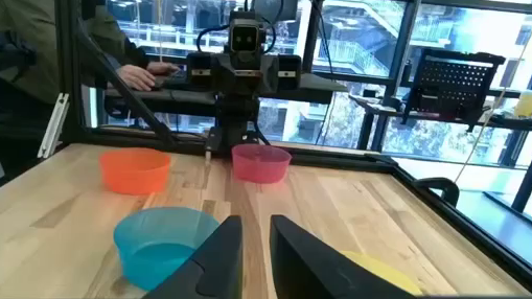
Operator: Edge to edge, how wide is the pink bowl seen at (259, 160)? In inches, please. Use a full sentence.
Robot: The real-world width of the pink bowl seen at (259, 160) is close to 4.1 in.
Operator: How far off is the pink bowl seen at (259, 160) from whoever took this picture? In inches, please. Use a full sentence.
Robot: The pink bowl seen at (259, 160) has a depth from the camera of 27.7 in.
